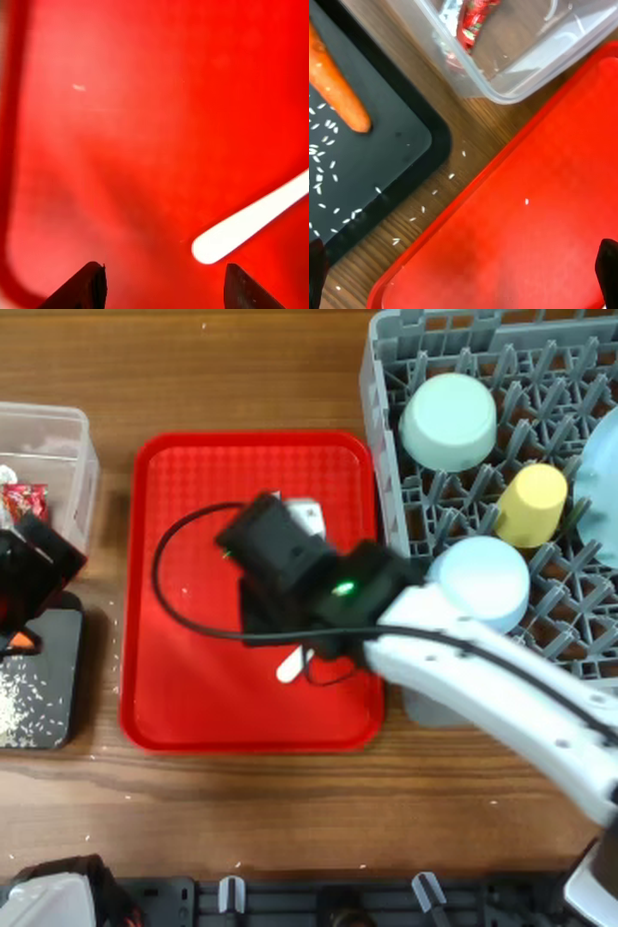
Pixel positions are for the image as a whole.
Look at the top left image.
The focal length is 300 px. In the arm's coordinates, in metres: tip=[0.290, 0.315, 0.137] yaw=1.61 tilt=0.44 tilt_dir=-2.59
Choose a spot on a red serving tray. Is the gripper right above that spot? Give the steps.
Red serving tray: at (99, 139)
Spot straight below the gripper: (202, 204)
Error right in the image: about -0.084 m
Error up in the image: about 0.049 m
Image right, in the arm's axes = (cos(yaw), sin(yaw)) = (cos(1.61), sin(1.61)) = (-0.039, 0.999)
Image up, in the arm's axes = (-sin(yaw), cos(yaw)) = (-0.999, -0.039)
Move = error right * image right + error up * image up = -0.084 * (-0.039, 0.999) + 0.049 * (-0.999, -0.039) = (-0.046, -0.086) m
Target = tip + move = (0.290, 0.315) + (-0.046, -0.086) = (0.244, 0.229) m
Distance to move = sqrt((-0.046)^2 + (-0.086)^2) = 0.098 m
Lined up (within 0.02 m)? 0.098 >= 0.02, so no
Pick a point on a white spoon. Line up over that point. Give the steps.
White spoon: at (303, 189)
Spot straight below the gripper: (202, 204)
Error right in the image: about 0.070 m
Error up in the image: about 0.013 m
Image right, in the arm's axes = (cos(yaw), sin(yaw)) = (cos(1.61), sin(1.61)) = (-0.039, 0.999)
Image up, in the arm's axes = (-sin(yaw), cos(yaw)) = (-0.999, -0.039)
Move = error right * image right + error up * image up = 0.070 * (-0.039, 0.999) + 0.013 * (-0.999, -0.039) = (-0.016, 0.069) m
Target = tip + move = (0.290, 0.315) + (-0.016, 0.069) = (0.274, 0.384) m
Distance to move = sqrt((-0.016)^2 + 0.069^2) = 0.071 m
Lined up before moving (within 0.02 m)? 0.071 >= 0.02, so no
